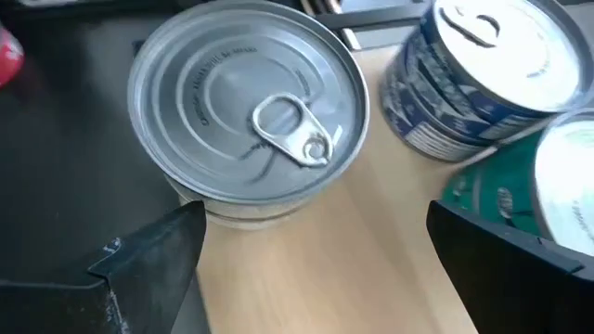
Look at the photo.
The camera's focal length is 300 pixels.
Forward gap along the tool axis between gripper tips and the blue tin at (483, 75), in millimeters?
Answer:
Roughly 42 mm.
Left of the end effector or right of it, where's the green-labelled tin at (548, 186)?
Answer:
Confirmed: right.
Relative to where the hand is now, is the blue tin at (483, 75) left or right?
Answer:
I'd say right.
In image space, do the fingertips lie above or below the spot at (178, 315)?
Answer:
In the image, the fingertips are above the spot at (178, 315).
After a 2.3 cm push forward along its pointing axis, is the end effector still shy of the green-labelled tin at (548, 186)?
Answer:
no
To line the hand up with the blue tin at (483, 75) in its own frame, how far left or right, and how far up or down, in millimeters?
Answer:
It's 72 mm right and 47 mm up in the gripper's frame.
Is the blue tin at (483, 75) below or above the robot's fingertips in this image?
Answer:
The blue tin at (483, 75) appears above the robot's fingertips in the image.
